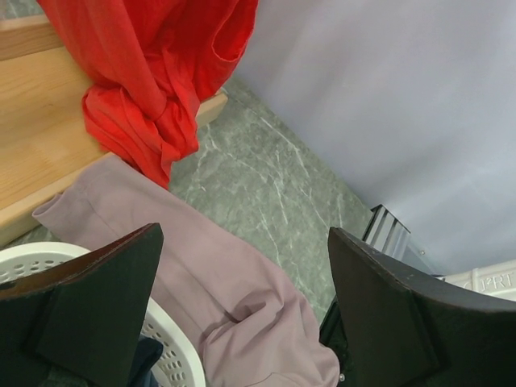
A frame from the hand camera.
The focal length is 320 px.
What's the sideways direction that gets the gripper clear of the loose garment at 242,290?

right

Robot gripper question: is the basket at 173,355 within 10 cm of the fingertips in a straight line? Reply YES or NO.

NO.

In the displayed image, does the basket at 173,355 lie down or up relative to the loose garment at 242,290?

down

